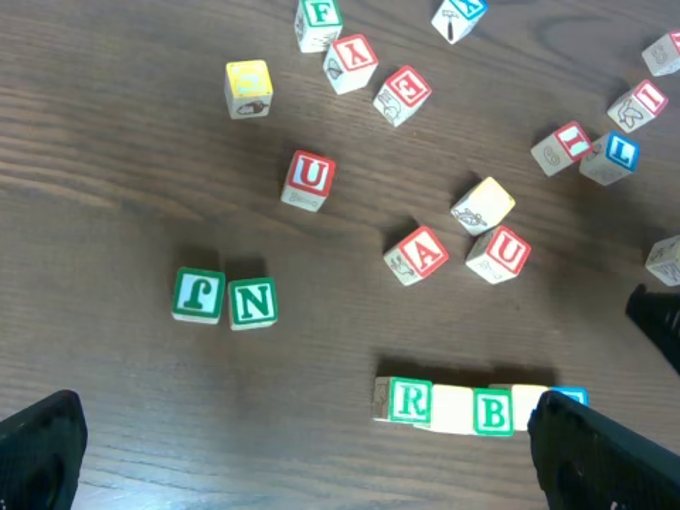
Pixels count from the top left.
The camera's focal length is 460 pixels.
Determine which is closer to the fingertips between the red-lettered cube at (418, 255) and the skewed yellow cube at (248, 82).
Answer:
The red-lettered cube — that one's closer.
